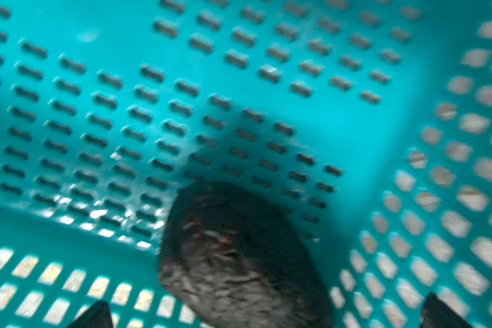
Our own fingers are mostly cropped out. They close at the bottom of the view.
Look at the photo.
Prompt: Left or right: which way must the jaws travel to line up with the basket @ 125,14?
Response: left

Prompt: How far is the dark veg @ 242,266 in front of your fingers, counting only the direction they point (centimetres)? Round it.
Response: approximately 2 centimetres

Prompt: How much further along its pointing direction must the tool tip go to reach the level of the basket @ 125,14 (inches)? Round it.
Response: approximately 3 inches

